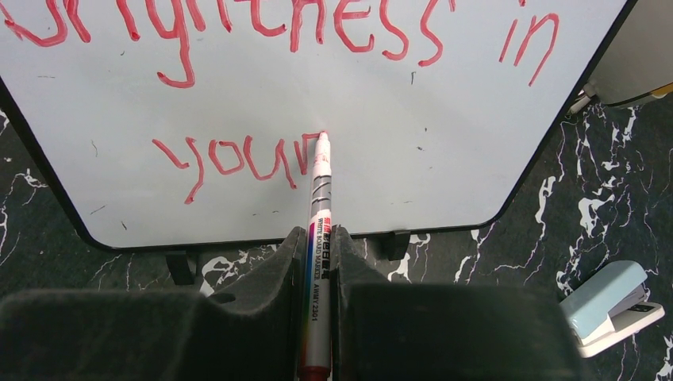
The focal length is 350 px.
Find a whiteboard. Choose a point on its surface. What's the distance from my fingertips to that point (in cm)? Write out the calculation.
Where the fingertips would meet: pixel (319, 235), depth ≈ 14.9 cm
Whiteboard: pixel (171, 91), depth ≈ 16.2 cm
Ahead = object depth - fingertip depth = 16.2 - 14.9 = 1.3 cm
Right of the fingertips ≈ -7.1 cm
Down from the fingertips ≈ -6.6 cm
Straight-line distance = √(ahead² + right² + down²) = √(1.3² + (-7.1)² + (-6.6)²) = 9.8 cm
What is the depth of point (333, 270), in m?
0.099
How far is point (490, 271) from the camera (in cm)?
30.9
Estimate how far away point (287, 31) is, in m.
0.151
